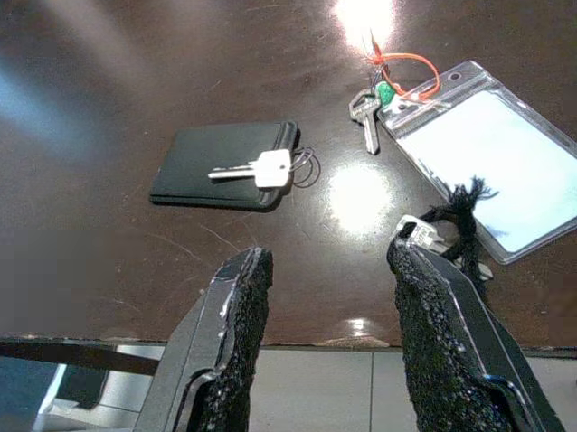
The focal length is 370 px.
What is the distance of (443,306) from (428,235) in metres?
0.101

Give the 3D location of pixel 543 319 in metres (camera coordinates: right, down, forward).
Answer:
(0.099, 0.040, 0.140)

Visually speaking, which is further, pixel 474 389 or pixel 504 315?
pixel 504 315

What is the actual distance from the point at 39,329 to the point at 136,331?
81 mm

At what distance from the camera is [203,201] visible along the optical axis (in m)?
0.234

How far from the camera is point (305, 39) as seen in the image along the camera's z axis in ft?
0.913

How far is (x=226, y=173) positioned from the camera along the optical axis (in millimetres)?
234

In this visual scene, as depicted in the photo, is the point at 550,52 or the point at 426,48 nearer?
the point at 550,52

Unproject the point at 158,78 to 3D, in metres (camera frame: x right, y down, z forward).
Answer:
(-0.118, -0.125, 0.332)

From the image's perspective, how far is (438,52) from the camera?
220 millimetres

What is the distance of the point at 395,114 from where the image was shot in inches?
8.16

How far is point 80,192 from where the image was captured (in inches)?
11.60

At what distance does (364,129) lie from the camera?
0.708 feet

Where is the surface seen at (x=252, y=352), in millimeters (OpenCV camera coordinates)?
(-8, 32, 87)

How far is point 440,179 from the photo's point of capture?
180 millimetres

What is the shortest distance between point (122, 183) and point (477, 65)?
0.251 metres

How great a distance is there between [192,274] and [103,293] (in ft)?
0.218

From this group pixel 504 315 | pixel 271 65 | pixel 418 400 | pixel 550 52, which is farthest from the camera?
pixel 271 65

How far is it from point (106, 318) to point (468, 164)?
221mm

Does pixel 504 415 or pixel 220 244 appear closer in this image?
pixel 504 415

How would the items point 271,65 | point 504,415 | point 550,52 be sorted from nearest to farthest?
point 504,415 → point 550,52 → point 271,65

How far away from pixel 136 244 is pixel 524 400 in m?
0.228

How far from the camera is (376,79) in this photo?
8.89 inches
